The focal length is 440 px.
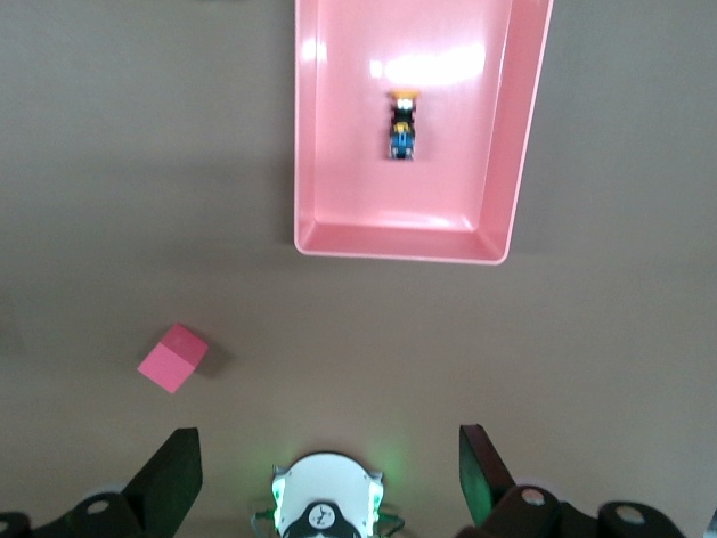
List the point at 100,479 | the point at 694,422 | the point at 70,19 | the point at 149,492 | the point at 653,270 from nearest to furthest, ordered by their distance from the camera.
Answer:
1. the point at 149,492
2. the point at 70,19
3. the point at 653,270
4. the point at 694,422
5. the point at 100,479

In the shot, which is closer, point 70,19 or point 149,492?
point 149,492

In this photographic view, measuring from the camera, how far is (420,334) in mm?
652

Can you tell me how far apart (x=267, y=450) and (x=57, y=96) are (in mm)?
596

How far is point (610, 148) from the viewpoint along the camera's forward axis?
0.552m

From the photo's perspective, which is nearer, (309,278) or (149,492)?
(149,492)

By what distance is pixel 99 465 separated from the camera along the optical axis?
75.5 cm

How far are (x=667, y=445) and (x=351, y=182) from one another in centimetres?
67.3

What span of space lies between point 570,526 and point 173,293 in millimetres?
622

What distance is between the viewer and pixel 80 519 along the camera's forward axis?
9.9cm

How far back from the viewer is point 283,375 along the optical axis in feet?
2.238

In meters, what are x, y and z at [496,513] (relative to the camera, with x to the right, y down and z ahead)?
(0.031, 0.056, 0.099)

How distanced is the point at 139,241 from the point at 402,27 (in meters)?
0.438

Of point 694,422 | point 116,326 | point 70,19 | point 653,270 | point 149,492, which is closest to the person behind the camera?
point 149,492

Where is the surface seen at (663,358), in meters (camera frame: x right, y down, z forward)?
(0.463, 0.136, 0.660)

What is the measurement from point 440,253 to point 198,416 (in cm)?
48.1

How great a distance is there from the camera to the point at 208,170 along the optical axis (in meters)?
0.571

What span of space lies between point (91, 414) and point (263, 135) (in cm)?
54.1

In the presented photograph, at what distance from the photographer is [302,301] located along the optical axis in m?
0.636

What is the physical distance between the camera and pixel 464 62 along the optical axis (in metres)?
0.519

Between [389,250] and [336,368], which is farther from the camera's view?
[336,368]

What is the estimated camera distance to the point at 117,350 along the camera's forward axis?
67.0 cm

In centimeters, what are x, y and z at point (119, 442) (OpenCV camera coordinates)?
(-40.4, 29.3, 73.6)
